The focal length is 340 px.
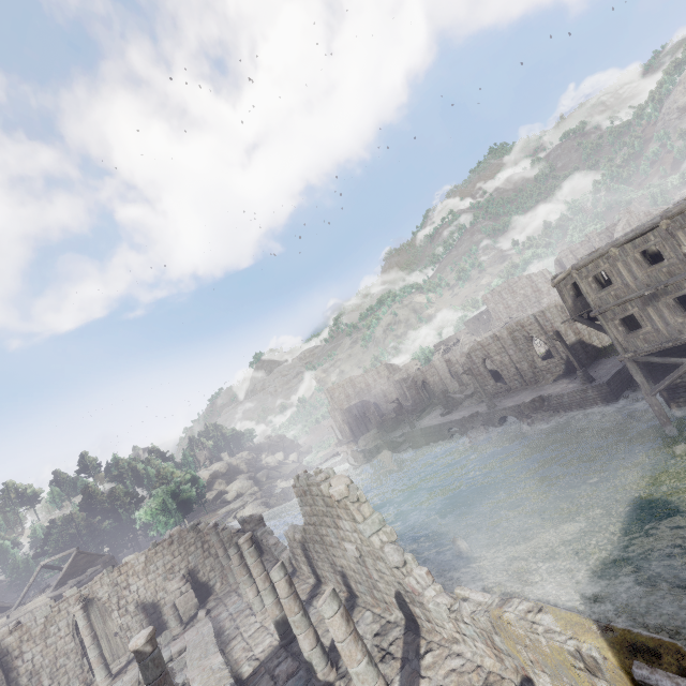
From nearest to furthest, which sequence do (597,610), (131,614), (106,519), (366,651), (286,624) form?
(366,651) < (597,610) < (286,624) < (131,614) < (106,519)

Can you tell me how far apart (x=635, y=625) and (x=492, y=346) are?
31.4 metres

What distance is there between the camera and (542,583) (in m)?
13.4

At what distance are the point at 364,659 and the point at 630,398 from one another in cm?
2670

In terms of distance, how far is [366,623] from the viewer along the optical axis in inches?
441

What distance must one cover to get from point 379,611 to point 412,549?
11058 mm

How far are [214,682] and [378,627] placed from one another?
6.51 meters

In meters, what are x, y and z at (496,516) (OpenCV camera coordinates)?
(9.09, 10.24, 20.28)

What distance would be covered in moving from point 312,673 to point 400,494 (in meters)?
24.0

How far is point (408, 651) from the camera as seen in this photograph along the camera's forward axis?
30.4 feet

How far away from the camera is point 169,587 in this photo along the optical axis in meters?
21.2

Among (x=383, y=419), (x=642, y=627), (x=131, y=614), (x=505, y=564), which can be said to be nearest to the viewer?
(x=642, y=627)

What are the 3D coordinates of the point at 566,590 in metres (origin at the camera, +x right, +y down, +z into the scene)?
(8.14, 9.00, 12.50)

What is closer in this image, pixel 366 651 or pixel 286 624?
pixel 366 651

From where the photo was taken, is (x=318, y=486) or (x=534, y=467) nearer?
(x=318, y=486)

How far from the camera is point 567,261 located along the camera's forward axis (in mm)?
55500

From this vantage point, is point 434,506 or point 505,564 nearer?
point 505,564

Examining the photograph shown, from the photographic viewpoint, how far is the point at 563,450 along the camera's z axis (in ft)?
76.6

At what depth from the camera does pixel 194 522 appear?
76.7 feet

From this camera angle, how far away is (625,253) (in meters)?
17.8

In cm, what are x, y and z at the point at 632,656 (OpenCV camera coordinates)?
(443, 479, 524)

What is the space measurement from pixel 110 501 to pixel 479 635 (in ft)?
256

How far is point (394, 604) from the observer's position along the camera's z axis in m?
10.6
